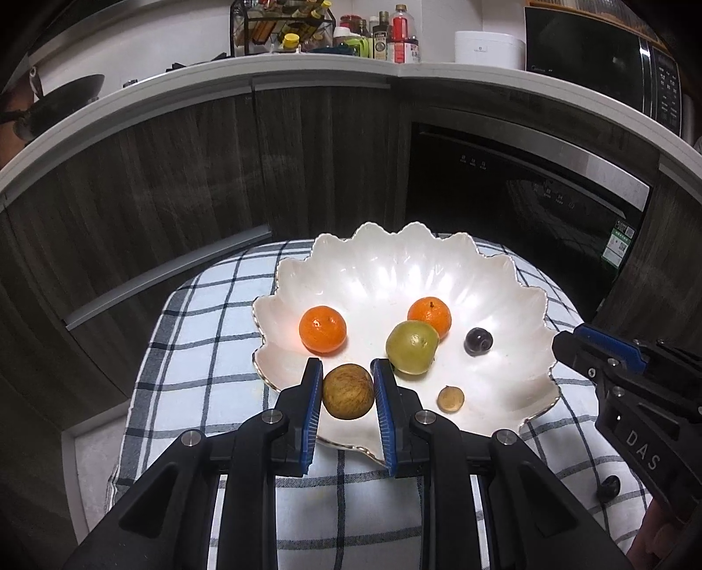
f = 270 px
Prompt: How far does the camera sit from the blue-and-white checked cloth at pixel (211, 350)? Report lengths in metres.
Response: 0.265m

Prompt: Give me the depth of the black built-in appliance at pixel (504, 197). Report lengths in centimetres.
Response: 48.1cm

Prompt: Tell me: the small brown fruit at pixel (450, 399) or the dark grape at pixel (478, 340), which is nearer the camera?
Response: the small brown fruit

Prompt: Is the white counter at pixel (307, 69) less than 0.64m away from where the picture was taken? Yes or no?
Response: yes

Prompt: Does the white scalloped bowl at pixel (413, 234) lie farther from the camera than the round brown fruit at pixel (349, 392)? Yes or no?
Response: yes

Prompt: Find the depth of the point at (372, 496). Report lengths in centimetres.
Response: 16.5cm

